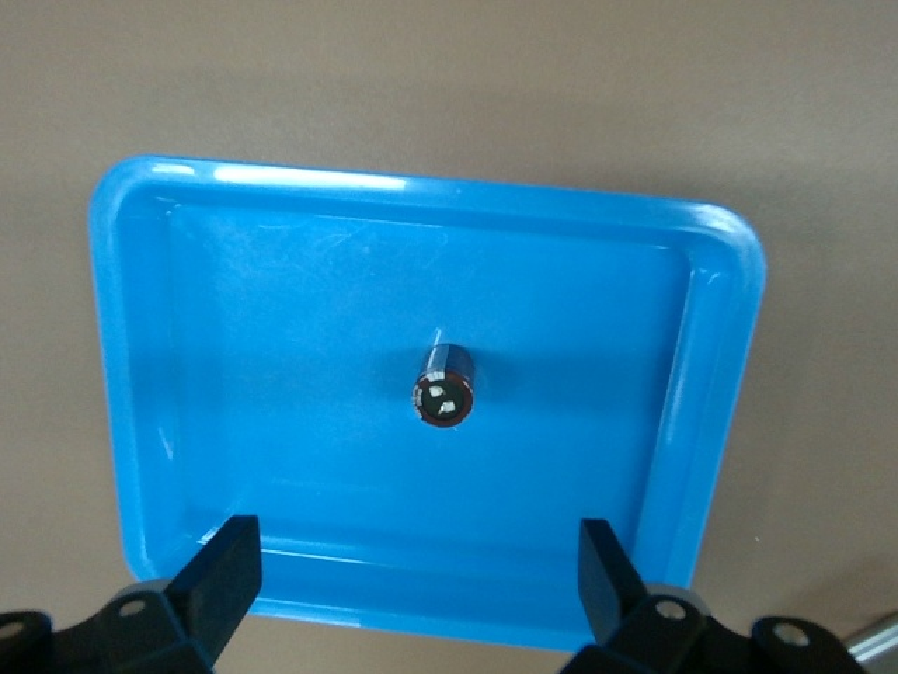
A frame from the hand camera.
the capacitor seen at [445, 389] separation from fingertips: 10.6 cm
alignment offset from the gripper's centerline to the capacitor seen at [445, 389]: right 0.6 cm, up 3.1 cm
